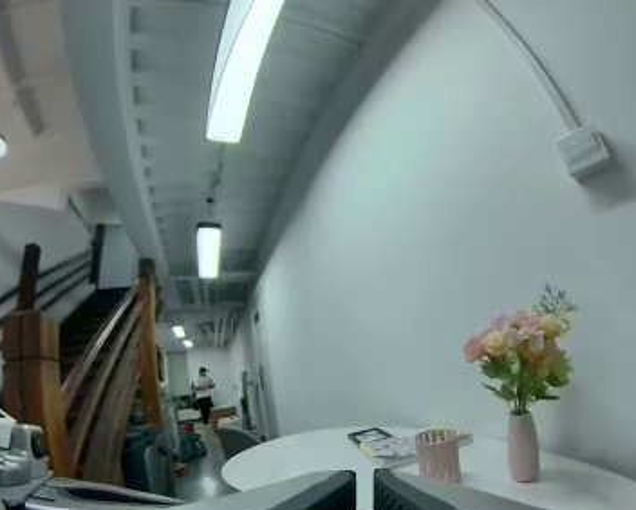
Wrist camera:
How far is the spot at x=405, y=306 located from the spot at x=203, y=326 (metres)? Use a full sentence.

The Euclidean distance from the spot at x=405, y=306 to the spot at x=203, y=326 measures 4.45 m.

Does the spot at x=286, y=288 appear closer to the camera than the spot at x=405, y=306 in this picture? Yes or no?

no

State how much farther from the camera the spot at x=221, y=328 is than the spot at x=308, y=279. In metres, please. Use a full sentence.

The front-to-back separation from the spot at x=308, y=279 back to the spot at x=221, y=328 is 2.65 m.

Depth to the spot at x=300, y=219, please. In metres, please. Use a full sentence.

Along the camera's viewing axis, the spot at x=300, y=219 is 2.12 m out.

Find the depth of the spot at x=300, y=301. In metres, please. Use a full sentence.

The spot at x=300, y=301 is at a depth of 2.05 m.

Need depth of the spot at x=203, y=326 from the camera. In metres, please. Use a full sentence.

From where the picture was taken, the spot at x=203, y=326 is about 4.58 m away.

